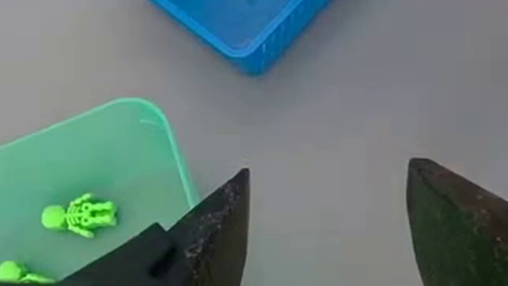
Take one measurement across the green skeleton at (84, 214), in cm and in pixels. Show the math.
Real span ≈ 3.4 cm
Endpoints: (47, 206), (116, 221)
Apparent span = √((116 - 47)² + (221 - 206)²) = 71 px
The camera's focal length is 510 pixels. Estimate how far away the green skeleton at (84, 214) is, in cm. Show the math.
Distance from the camera = focal length · real span / apparent span = 510 · 3.4 / 71 = 24.4 cm
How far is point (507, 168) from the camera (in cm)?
24.9
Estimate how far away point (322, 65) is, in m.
0.279
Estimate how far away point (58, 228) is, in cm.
25.2
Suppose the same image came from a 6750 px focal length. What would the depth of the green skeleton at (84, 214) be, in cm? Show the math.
Distance from the camera = focal length · real span / apparent span = 6750 · 3.4 / 71 = 323.2 cm
